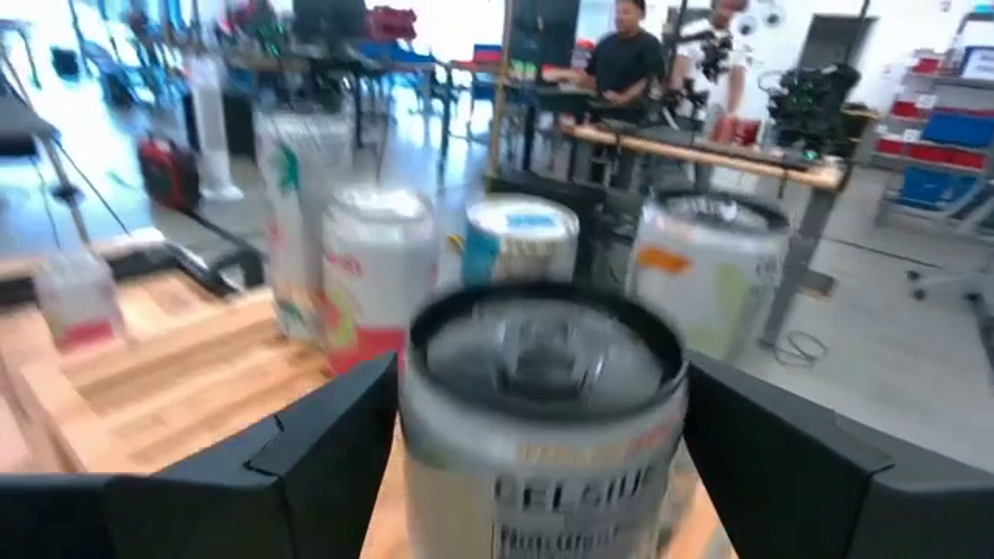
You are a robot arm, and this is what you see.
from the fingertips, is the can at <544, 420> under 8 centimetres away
yep
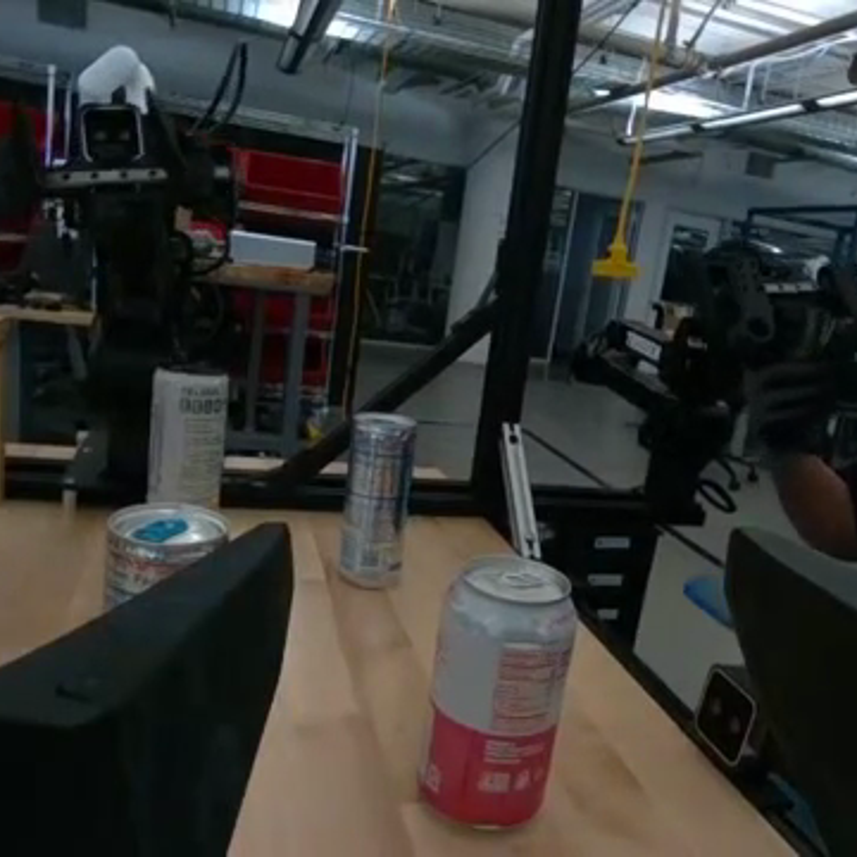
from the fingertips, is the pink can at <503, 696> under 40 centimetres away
yep
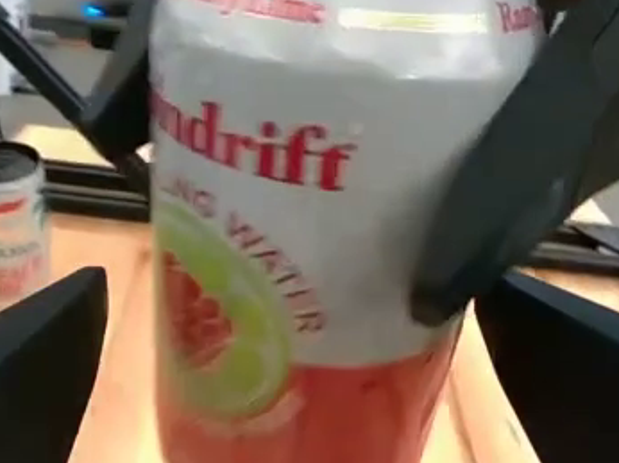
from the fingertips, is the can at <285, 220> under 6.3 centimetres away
yep
